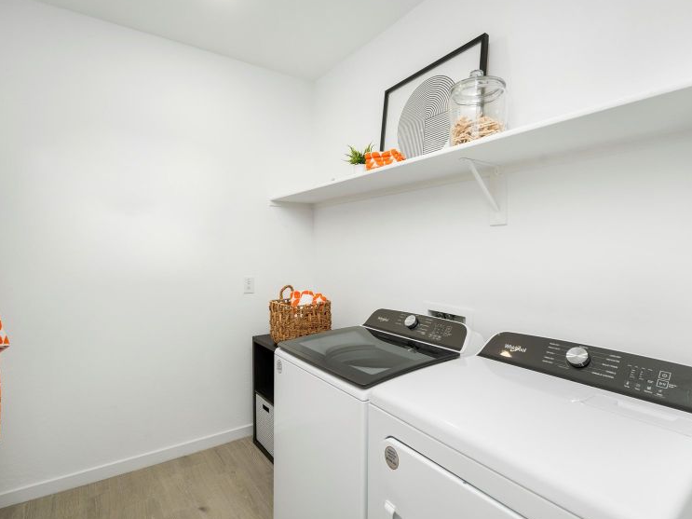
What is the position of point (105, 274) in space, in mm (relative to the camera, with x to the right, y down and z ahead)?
(-1306, 78, 2049)

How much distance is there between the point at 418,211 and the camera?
1821 mm

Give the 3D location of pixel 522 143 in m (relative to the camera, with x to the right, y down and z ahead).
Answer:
(0.57, -0.38, 1.16)

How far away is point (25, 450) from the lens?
6.24ft

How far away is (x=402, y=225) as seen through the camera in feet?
6.28

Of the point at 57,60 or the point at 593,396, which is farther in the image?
the point at 57,60

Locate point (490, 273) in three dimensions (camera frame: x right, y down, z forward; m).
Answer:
(0.59, 0.06, 1.50)

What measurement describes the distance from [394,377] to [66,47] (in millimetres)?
2302

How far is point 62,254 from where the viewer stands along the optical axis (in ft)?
6.37

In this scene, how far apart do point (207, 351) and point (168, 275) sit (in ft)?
1.76

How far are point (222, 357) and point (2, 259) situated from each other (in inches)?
47.7

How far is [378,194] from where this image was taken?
2062 mm

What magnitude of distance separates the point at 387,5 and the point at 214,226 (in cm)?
158

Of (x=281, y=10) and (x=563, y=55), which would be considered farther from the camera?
(x=281, y=10)

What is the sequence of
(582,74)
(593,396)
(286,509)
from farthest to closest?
(286,509), (582,74), (593,396)

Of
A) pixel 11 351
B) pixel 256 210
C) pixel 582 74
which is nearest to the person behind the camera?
pixel 582 74

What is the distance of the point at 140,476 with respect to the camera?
209cm

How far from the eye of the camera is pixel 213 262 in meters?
2.35

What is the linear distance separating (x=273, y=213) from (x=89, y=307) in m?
1.17

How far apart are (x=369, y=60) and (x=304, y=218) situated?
3.68 feet

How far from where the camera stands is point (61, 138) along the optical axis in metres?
1.93

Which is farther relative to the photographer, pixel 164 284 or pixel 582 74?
pixel 164 284

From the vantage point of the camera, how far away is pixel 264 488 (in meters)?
1.97
